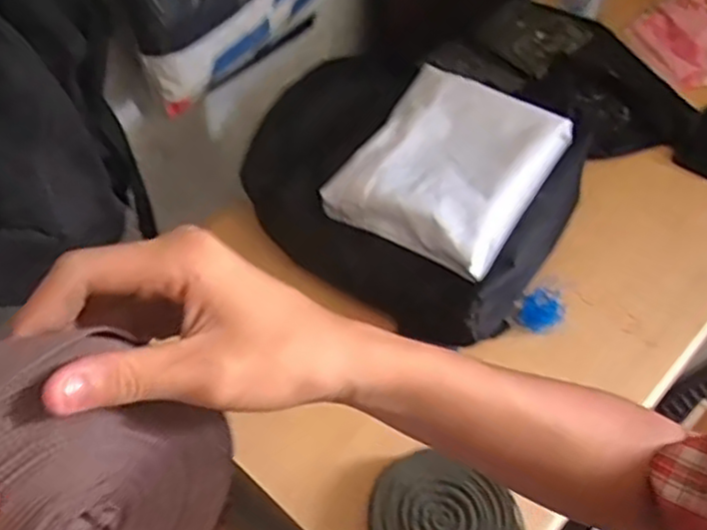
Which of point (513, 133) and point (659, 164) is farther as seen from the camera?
point (659, 164)

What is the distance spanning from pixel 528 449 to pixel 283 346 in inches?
5.77

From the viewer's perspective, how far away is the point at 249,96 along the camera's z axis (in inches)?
48.19

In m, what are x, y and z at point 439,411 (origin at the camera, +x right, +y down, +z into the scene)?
(0.041, 0.069, 0.330)

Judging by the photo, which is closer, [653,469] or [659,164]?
[653,469]

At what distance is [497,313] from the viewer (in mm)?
869

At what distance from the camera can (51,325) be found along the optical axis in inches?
10.40

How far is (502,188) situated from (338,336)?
0.569 m

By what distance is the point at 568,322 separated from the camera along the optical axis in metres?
0.859

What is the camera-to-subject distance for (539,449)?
35.1cm

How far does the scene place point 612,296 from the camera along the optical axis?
886mm

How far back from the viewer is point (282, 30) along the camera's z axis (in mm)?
1035

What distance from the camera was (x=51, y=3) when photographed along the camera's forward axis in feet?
2.496

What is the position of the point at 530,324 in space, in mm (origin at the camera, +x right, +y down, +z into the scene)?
(220, 75, 869)

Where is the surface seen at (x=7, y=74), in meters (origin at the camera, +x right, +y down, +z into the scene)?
(-0.326, -0.180, 0.719)

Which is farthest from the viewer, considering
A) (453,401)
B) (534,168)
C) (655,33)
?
(655,33)

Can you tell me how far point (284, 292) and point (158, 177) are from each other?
973mm

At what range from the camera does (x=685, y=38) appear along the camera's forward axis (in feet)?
3.767

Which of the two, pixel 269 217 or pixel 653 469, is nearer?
pixel 653 469

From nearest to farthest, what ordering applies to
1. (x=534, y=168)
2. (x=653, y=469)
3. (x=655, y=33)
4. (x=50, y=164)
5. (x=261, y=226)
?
1. (x=653, y=469)
2. (x=50, y=164)
3. (x=534, y=168)
4. (x=261, y=226)
5. (x=655, y=33)

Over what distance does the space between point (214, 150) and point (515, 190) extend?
597 mm

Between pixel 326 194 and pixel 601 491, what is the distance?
563 mm

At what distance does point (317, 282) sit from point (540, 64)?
1.595 feet
